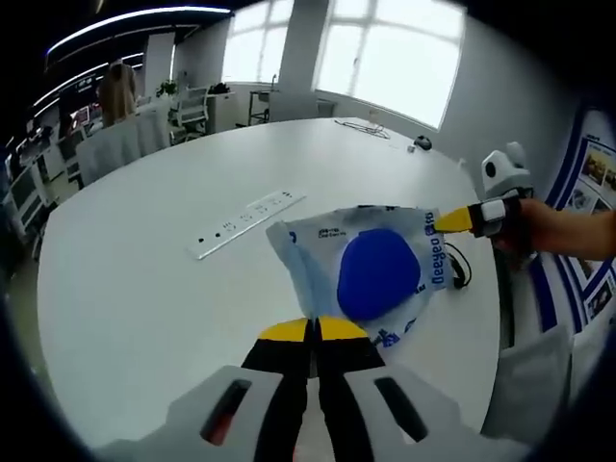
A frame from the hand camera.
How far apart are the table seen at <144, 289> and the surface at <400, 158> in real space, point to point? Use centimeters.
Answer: 111 cm
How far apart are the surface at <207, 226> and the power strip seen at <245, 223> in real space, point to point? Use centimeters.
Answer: 8 cm
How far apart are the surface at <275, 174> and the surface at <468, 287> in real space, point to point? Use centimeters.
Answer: 57 cm
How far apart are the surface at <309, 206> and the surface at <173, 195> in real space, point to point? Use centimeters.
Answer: 34 cm
